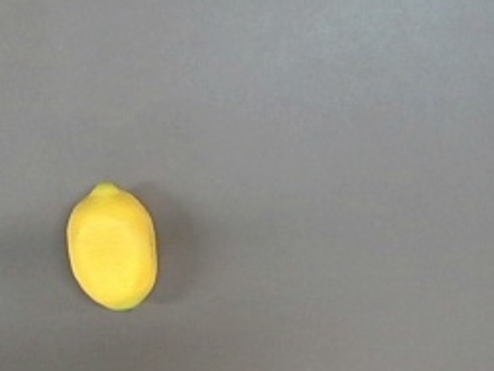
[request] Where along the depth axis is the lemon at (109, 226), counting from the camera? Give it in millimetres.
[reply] around 537mm
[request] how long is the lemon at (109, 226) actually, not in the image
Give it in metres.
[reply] around 0.088m
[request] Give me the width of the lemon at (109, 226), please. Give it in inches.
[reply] around 2.3in
